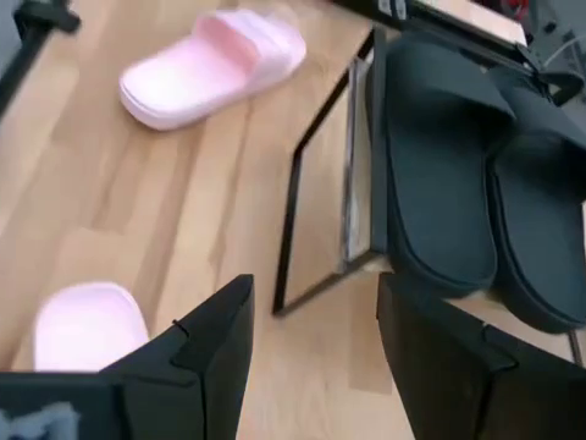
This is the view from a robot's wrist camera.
### Which one is more in the foreground, the surface at column 100, row 21 or the surface at column 275, row 375? Answer in a sentence.
The surface at column 275, row 375 sits closer.

### Which one is more in the foreground, the surface at column 159, row 260 or the surface at column 399, row 155? Answer in a sentence.
The surface at column 399, row 155 sits closer.

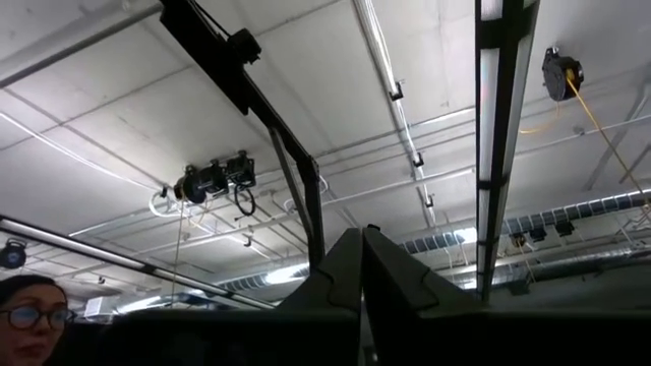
### Which one is more in the foreground, the surface at column 492, row 26 or the surface at column 476, row 166? Answer in a sentence.
The surface at column 492, row 26 sits closer.

### Which one is more in the foreground, the surface at column 161, row 128 or the surface at column 570, row 181? Answer in a sentence.
The surface at column 161, row 128 sits closer.

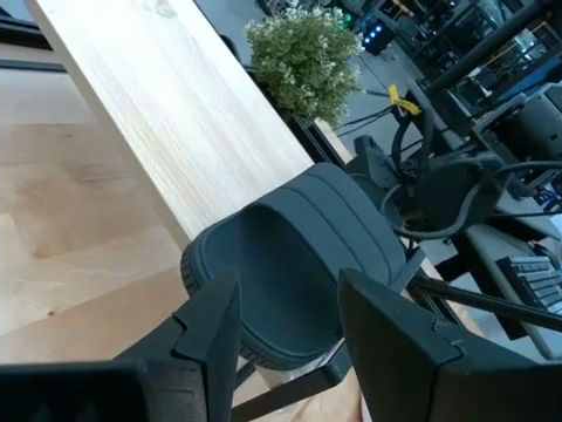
### Which one is more in the foreground, the surface at column 553, row 278 or the surface at column 393, row 340? Answer in a sentence.
The surface at column 393, row 340 sits closer.

### Which one is more in the foreground, the surface at column 294, row 81 or the surface at column 129, row 144? Answer in a sentence.
The surface at column 129, row 144 sits closer.

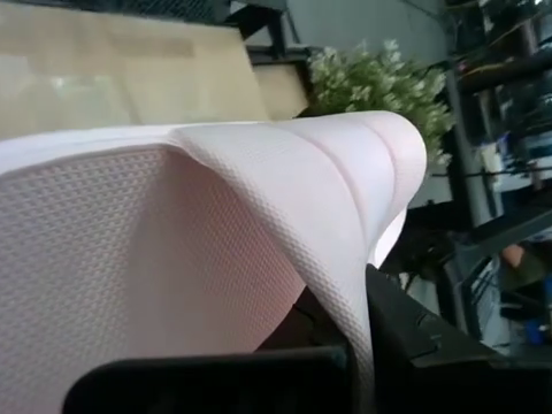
### Which one is more in the foreground, the surface at column 436, row 89 or the surface at column 496, row 86? Answer in a sentence.
The surface at column 436, row 89 sits closer.

### Which one is more in the foreground, the surface at column 28, row 205 or the surface at column 489, row 128? Answer in a sentence.
The surface at column 28, row 205 sits closer.

